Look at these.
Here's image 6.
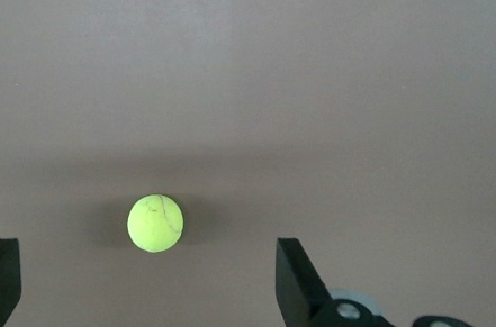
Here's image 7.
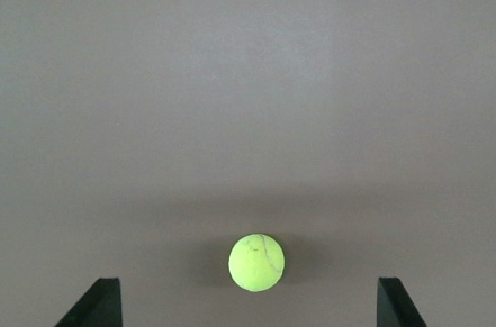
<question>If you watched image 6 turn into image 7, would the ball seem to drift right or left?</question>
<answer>Right</answer>
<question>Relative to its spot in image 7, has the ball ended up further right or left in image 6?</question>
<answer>Left</answer>
